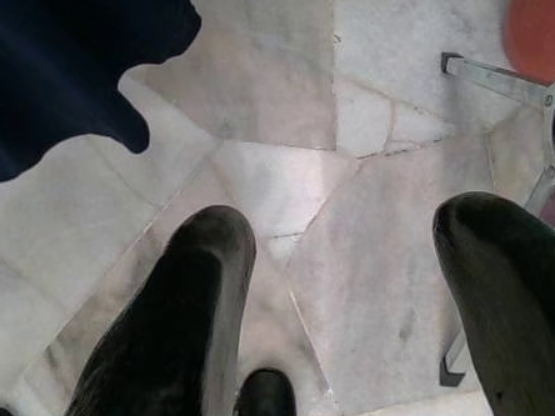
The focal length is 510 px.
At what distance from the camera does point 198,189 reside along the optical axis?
0.654m

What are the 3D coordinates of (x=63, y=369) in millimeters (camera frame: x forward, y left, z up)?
(602, 258, -194)

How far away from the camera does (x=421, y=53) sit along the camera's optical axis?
0.692m

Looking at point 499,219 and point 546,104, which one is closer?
point 499,219

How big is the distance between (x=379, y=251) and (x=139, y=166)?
32.7 cm

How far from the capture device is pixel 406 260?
2.101 ft

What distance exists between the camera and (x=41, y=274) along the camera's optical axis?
24.48 inches

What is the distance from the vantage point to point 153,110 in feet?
2.195

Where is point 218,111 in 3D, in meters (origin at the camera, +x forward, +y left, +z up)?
(0.674, 0.079, 0.129)

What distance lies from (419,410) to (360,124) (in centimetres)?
36.5

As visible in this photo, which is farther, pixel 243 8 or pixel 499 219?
pixel 243 8

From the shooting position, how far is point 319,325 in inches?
24.55

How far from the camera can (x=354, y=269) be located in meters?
0.637

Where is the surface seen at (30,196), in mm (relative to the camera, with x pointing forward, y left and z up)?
(637, 315, 14)

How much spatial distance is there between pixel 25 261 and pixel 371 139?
470 mm

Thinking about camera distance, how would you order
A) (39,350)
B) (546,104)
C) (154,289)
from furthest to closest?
(39,350)
(546,104)
(154,289)

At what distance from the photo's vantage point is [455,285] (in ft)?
0.315

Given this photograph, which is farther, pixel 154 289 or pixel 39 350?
pixel 39 350

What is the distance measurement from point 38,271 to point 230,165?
27.6cm

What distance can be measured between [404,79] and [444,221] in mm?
629

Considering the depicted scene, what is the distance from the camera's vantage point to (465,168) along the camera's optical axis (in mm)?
665

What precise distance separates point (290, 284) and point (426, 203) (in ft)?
0.671

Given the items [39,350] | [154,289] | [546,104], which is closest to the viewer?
[154,289]
